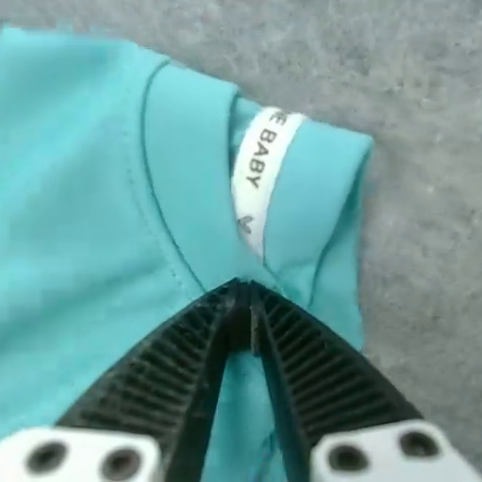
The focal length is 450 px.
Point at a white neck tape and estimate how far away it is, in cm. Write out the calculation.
Position in the image: (262, 172)
Opposite edges: (243, 232), (278, 110)
Apparent size = sqrt((278 - 243)^2 + (232 - 110)^2) = 127 px
Actual size: about 3.3 cm
Distance = focal length * actual size / apparent size = 450 * 3.3 / 127 = 11.7 cm
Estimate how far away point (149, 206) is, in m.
0.119
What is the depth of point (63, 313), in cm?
12.1
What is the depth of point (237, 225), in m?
0.119
